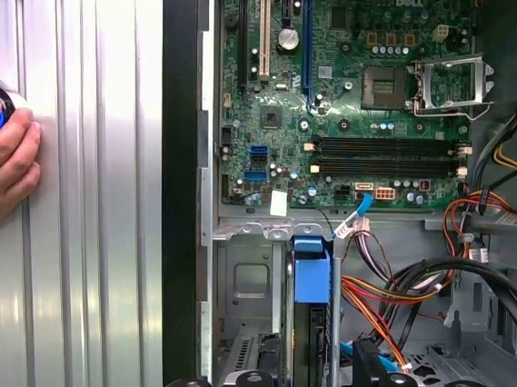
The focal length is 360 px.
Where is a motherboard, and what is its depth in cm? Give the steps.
Location: (323, 127)
Edges: (220, 104), (453, 104)
Size in pixels = 453 - 220 = 233 px
Real size ≈ 22.1 cm
Depth = focal length * real size / size in pixels = 360 * 22.1 / 233 = 34.1 cm
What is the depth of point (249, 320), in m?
0.372
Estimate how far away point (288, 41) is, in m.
0.342
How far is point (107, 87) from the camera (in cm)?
36.4
